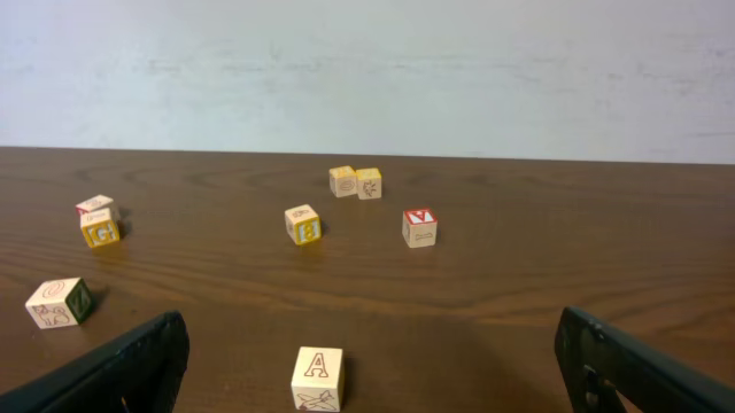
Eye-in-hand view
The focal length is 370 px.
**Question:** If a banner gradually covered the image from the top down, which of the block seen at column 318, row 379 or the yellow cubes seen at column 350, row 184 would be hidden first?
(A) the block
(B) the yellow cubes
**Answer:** B

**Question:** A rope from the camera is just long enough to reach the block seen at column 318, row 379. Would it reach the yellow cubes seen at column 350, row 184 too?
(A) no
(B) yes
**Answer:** A

